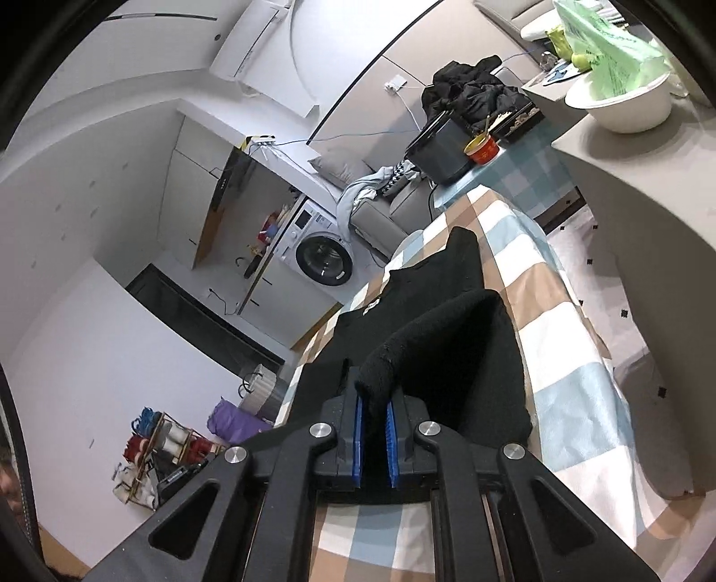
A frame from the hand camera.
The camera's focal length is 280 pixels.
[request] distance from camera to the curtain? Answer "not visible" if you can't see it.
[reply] not visible
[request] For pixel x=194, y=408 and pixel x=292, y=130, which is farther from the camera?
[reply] pixel x=292, y=130
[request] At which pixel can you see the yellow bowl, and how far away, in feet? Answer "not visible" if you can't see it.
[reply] not visible
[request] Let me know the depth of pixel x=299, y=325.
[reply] 10.0 ft
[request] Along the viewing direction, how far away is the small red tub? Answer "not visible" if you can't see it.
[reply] 2.5 ft
